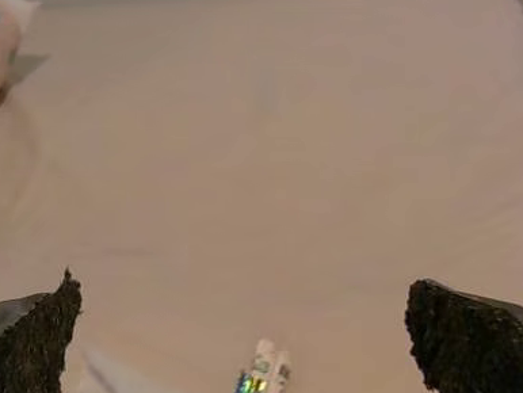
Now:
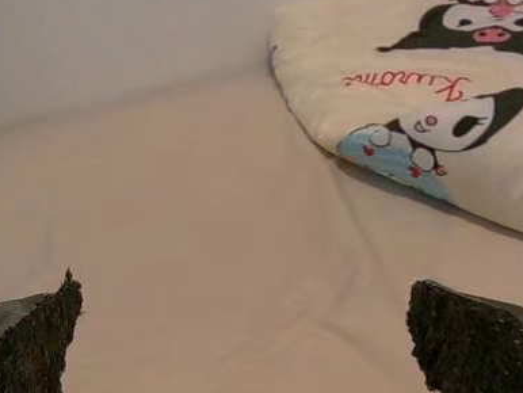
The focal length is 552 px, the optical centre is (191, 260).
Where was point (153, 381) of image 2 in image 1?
[371, 224]
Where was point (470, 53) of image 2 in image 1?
out of view
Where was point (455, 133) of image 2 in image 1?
out of view
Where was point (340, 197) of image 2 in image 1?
out of view
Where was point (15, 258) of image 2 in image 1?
[235, 104]
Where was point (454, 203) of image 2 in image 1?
out of view
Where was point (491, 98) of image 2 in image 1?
out of view
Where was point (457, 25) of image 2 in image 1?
out of view
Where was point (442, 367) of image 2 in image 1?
on the gripper
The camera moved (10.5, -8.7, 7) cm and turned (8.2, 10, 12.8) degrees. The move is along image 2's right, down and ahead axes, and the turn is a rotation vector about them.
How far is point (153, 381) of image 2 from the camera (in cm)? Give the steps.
Match in image 1: (371, 224)
Lens distortion: small
Corrected for the turn = (371, 224) rotated by (-8.2, -10, -12.8) degrees = (266, 276)
Shift in x = 266 - 153 = 113 px
Pixels from centre = 266 - 191 = 75 px
Depth = (focal length * move right - pixels from centre * move ahead) / shift = (552 * 10.5 - 75 * 7) / 113 = (5796 - 525) / 113 = 5271 / 113 = 46.6 cm
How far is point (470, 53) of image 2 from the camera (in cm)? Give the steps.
Match in image 1: out of view, so can't triangulate
Depth ≈ 71.7 cm
